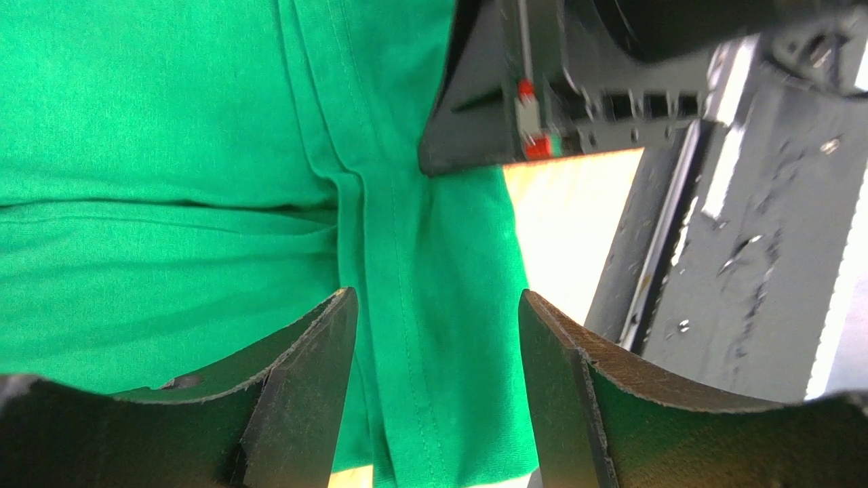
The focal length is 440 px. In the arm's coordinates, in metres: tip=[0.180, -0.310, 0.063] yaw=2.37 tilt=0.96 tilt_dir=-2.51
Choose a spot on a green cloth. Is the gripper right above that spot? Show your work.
Green cloth: at (218, 194)
Going straight down, the gripper lands at: (418, 299)
Error right in the image ≈ -0.081 m
Error up in the image ≈ 0.042 m
Image right, in the arm's axes = (cos(yaw), sin(yaw)) = (cos(2.37), sin(2.37)) = (-0.717, 0.697)
Image up, in the arm's axes = (-sin(yaw), cos(yaw)) = (-0.697, -0.717)
Move = error right · image right + error up · image up = -0.081 · (-0.717, 0.697) + 0.042 · (-0.697, -0.717) = (0.029, -0.087) m
Goal = tip + move = (0.180, -0.310) + (0.029, -0.087) = (0.209, -0.397) m
Length of the move = √(0.029² + (-0.087)²) = 0.092 m
Lined up (within 0.02 m)? 0.092 ≥ 0.02, so no
